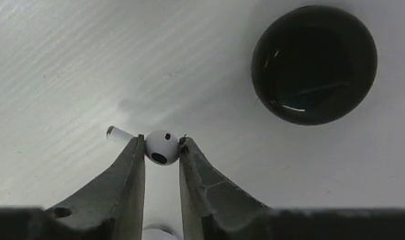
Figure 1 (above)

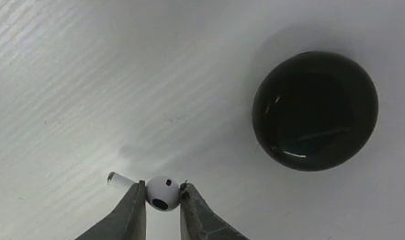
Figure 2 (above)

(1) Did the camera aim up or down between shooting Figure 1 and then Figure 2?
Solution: up
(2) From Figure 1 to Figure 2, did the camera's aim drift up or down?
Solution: up
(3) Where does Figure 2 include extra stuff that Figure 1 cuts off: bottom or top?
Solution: top
